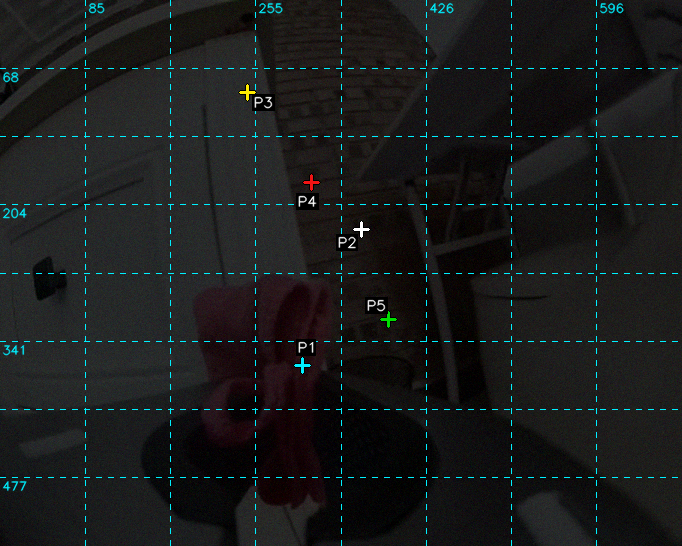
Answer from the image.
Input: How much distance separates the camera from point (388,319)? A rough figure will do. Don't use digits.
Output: twenty-six inches
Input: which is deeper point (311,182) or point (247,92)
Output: point (311,182)
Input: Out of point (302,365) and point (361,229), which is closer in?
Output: point (302,365)
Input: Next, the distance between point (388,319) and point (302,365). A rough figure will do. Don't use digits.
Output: twenty-four inches
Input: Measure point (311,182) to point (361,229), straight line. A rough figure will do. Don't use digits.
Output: eight inches
